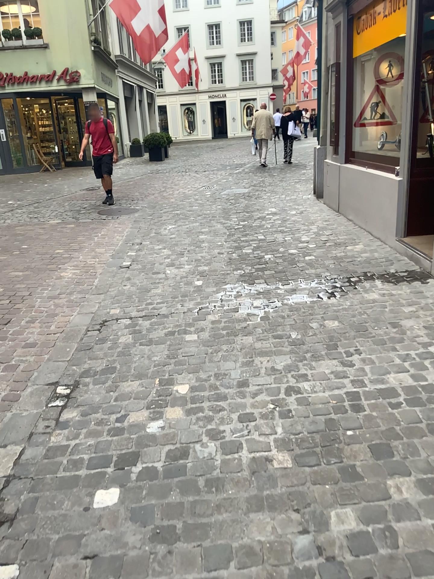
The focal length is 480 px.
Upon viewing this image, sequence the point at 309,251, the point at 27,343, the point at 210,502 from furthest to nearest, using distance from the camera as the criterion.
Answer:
the point at 309,251, the point at 27,343, the point at 210,502

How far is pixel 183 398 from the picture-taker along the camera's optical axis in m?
2.49

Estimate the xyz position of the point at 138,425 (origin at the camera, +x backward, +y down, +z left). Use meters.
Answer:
(-2.30, 0.68, 0.37)

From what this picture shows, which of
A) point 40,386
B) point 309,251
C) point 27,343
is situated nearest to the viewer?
point 40,386

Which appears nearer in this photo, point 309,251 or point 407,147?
point 407,147

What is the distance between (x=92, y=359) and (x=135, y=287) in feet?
4.27

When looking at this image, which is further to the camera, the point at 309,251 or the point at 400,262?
the point at 309,251

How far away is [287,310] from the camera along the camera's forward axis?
3.44 metres

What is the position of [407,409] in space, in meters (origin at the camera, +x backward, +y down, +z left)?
(-2.21, 0.58, -0.88)

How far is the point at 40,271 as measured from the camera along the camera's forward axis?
4.76 meters

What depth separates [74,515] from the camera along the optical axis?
180cm

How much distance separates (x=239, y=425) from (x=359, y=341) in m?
1.04

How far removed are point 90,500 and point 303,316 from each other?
75.0 inches

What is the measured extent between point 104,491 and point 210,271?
2.76m

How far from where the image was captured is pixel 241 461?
6.51ft

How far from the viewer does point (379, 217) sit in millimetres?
4863

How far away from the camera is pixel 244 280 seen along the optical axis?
415cm

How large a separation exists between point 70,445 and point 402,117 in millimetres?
3822

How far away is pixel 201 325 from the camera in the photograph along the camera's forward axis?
11.0 ft

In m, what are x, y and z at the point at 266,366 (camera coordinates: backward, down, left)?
(-2.71, 0.47, -0.29)

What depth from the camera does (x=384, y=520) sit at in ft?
5.36

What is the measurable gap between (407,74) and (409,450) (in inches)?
134

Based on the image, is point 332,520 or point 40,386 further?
point 40,386
